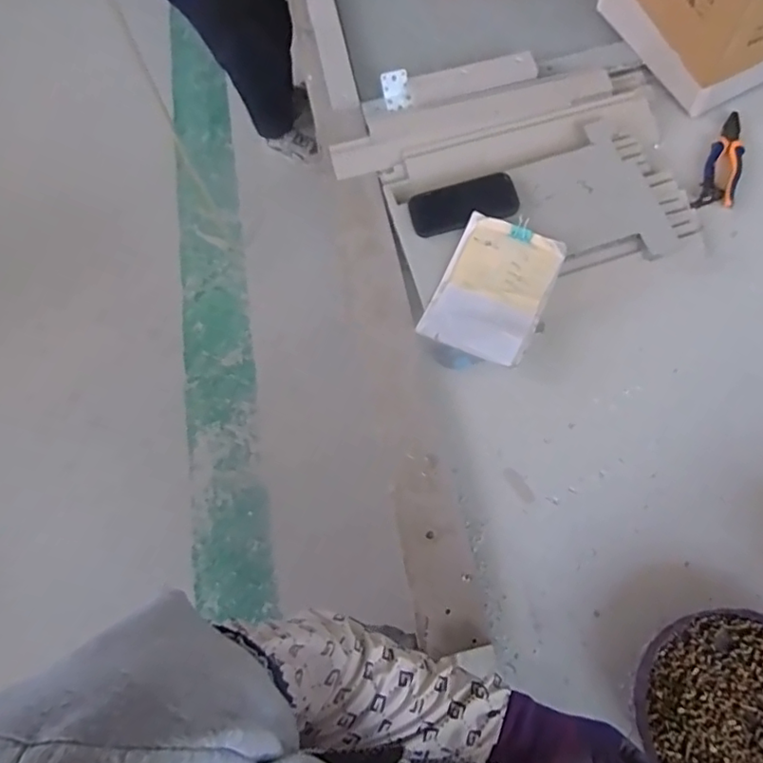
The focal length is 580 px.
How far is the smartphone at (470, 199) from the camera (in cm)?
91.7
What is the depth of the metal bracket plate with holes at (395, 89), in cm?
105.3
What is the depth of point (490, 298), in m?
0.863
